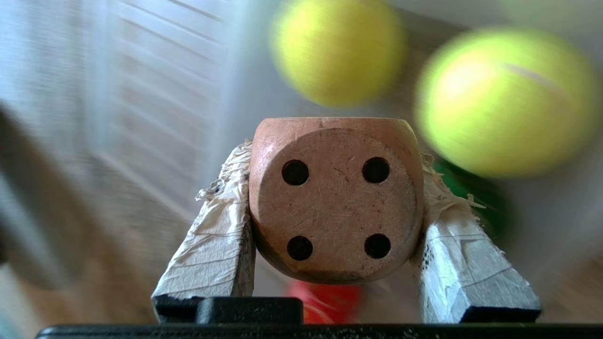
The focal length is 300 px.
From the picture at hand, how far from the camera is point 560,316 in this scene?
185 millimetres

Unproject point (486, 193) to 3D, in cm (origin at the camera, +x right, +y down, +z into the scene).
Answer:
(11.5, 1.4, 18.8)

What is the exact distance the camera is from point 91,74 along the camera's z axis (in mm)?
371

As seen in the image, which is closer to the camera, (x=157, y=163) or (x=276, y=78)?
(x=276, y=78)

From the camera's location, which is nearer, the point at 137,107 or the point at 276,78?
the point at 276,78

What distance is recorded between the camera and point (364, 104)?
20.0 cm

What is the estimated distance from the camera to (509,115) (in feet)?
0.420

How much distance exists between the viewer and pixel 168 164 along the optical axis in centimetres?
33.1

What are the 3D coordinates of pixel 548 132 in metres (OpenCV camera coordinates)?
(0.102, -0.016, 0.124)

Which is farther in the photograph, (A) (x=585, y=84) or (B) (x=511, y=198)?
(B) (x=511, y=198)

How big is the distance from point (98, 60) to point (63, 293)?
19.74 inches

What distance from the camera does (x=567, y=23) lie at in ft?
0.459

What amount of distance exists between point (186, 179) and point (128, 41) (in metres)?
0.158

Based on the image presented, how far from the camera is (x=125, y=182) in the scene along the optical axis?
15.23 inches

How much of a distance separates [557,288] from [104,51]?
469 millimetres

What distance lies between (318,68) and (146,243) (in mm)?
351

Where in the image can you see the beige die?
(336, 199)

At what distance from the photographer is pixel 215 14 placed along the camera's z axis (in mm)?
256
